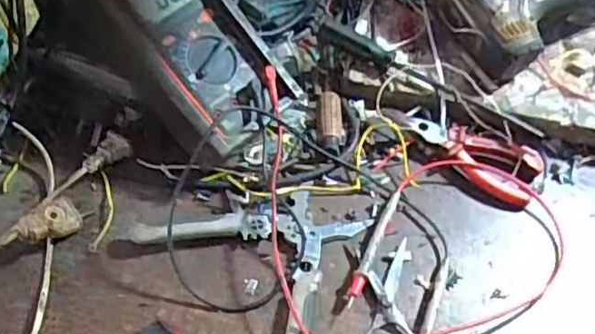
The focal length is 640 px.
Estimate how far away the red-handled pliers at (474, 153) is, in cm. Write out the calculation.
Opposite edges: (383, 109), (538, 178)
Physical size parallel to the image plane ~ 14.7 cm
Size in pixels = sqrt((538 - 383)**2 + (178 - 109)**2) = 170 px
Distance from the camera = focal length * physical size / size in pixels = 640 * 14.7 / 170 = 55.3 cm
